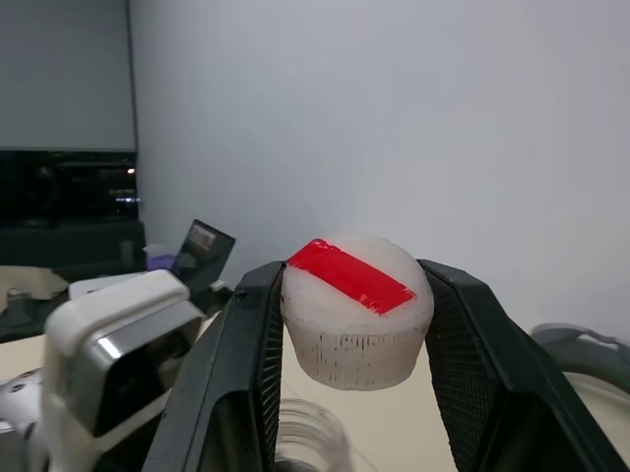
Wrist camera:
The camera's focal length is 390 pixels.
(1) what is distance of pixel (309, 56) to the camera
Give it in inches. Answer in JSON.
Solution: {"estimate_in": 32.1}
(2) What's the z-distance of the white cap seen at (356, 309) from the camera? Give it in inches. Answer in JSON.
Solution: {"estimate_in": 3.1}
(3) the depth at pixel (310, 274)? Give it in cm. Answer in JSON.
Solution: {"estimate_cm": 8.6}
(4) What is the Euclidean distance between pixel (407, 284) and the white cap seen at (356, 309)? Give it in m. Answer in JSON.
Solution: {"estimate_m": 0.013}
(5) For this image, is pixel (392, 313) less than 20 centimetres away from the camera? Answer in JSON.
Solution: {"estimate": true}
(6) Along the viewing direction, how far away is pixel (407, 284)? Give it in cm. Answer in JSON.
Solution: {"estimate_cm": 8.2}
